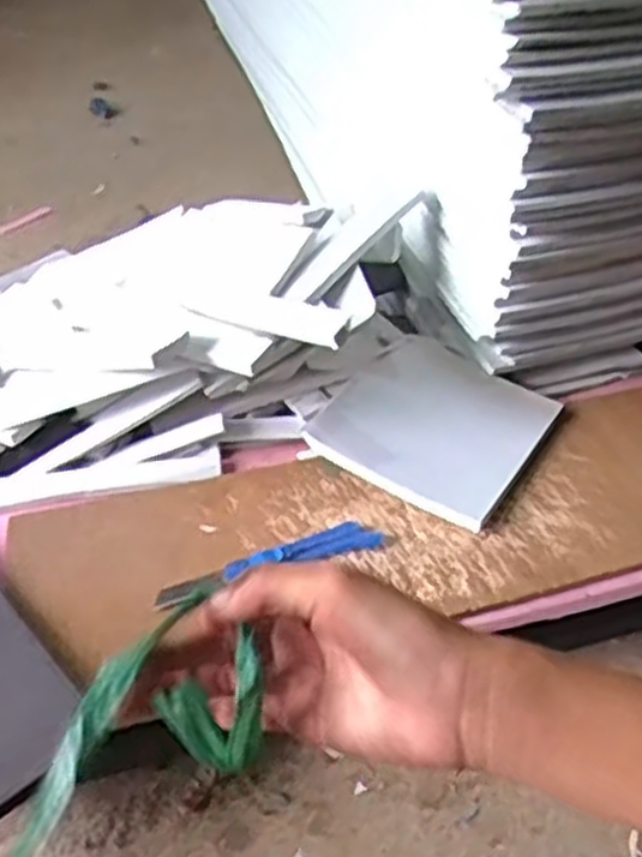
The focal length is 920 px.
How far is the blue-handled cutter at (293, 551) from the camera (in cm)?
77.4
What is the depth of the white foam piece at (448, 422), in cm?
88.3
